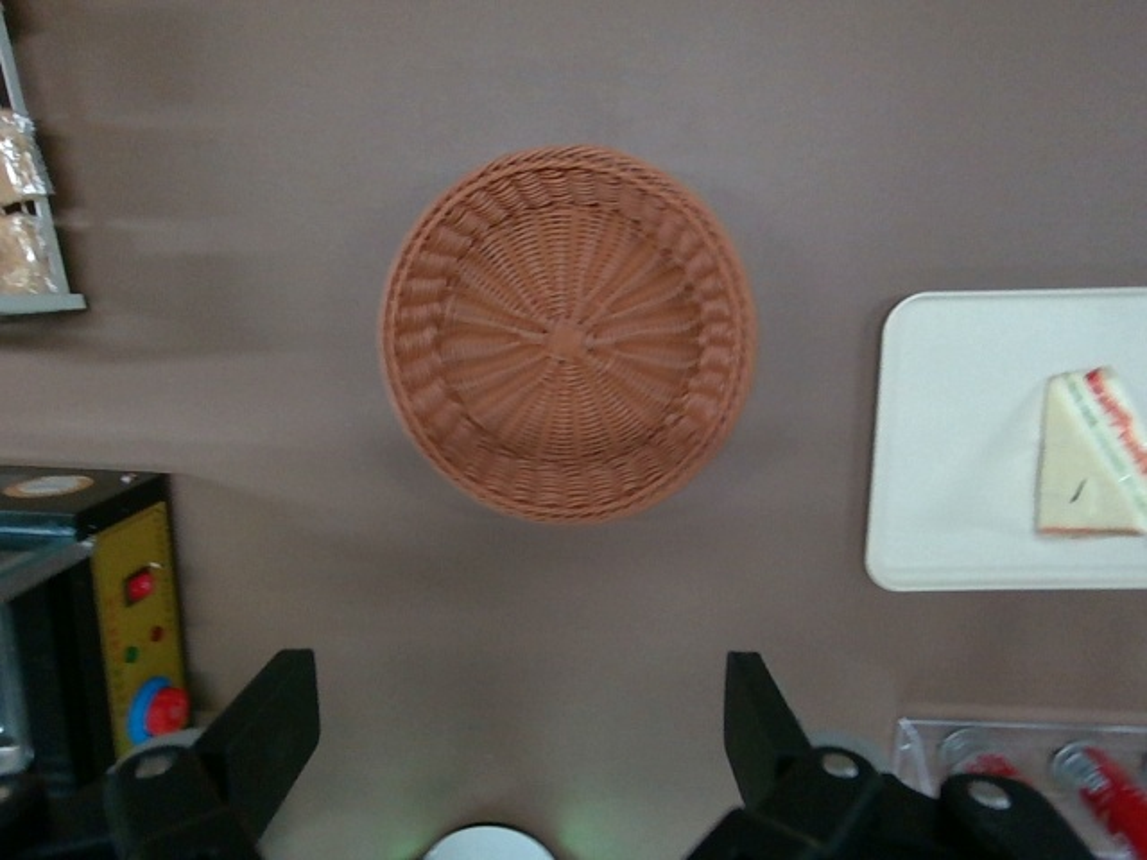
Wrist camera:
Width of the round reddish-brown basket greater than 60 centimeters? No
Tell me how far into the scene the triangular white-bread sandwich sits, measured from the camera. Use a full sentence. Looking through the camera, the triangular white-bread sandwich is about 60.1 centimeters away.
